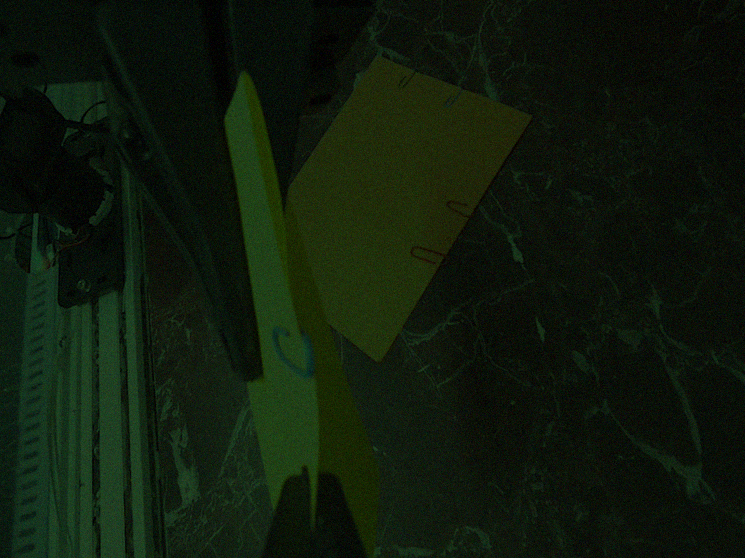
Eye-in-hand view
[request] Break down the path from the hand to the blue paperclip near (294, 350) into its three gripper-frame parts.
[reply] 0.003m left, then 0.022m up, then 0.014m forward
